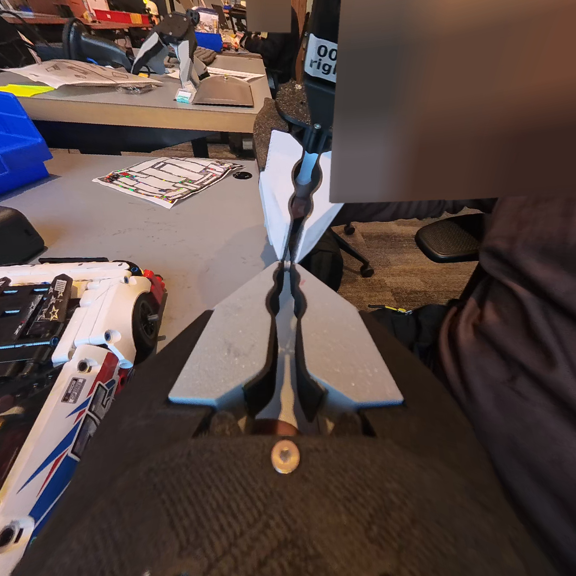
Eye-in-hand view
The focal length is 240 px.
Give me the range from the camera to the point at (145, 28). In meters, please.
3.823 m
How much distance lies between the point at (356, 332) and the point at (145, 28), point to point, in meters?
6.004 m
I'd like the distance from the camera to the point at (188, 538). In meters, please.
0.040 m
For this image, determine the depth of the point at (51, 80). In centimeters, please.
40.7 cm
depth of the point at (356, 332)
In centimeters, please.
8.5 cm
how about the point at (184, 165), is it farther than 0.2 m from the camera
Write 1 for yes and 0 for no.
1
